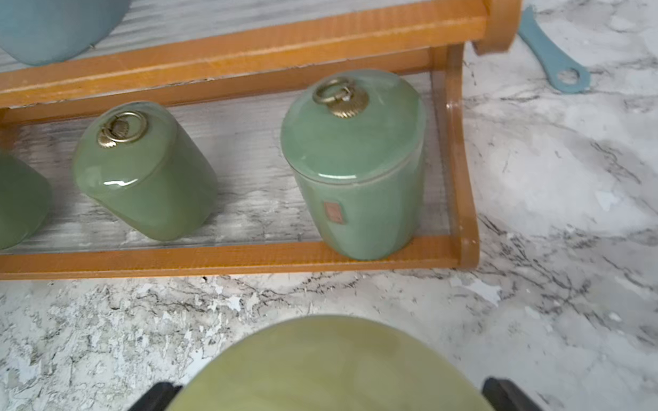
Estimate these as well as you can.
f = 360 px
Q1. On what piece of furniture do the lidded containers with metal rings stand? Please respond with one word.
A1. Shelf

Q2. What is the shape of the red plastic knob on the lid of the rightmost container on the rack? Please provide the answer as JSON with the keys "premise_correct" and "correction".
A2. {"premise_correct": false, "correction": "The lid does not have a red plastic knob; it has a gold-coloured metal ring."}

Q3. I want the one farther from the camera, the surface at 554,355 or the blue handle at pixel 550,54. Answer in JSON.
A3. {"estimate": "blue handle at pixel 550,54"}

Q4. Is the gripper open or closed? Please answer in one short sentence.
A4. The gripper appears to be open, with its dark tips set wide apart.

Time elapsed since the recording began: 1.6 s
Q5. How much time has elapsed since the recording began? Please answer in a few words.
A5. 1.6 seconds

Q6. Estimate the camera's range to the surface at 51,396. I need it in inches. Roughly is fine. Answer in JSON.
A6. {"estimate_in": 10}

